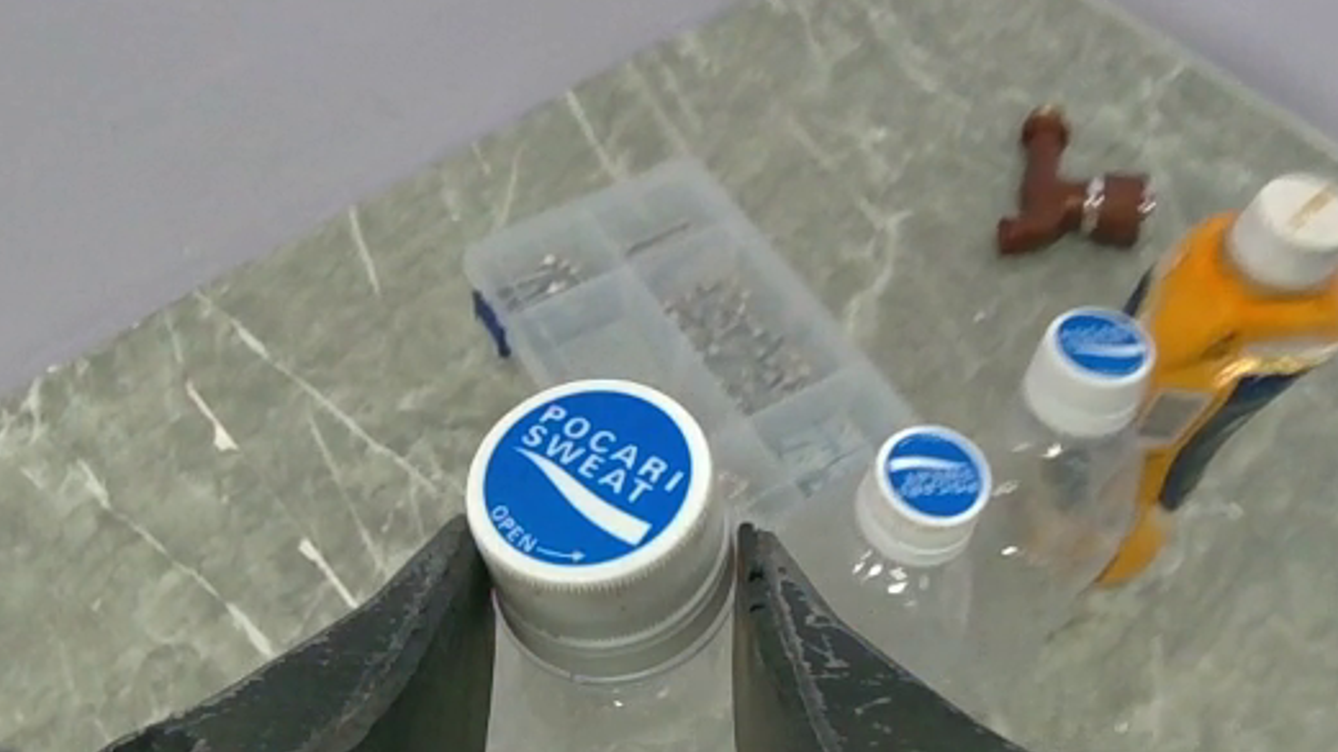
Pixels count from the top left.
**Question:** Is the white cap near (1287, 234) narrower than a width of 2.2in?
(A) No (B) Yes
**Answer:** B

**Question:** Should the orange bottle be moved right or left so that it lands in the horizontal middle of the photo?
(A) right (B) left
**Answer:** B

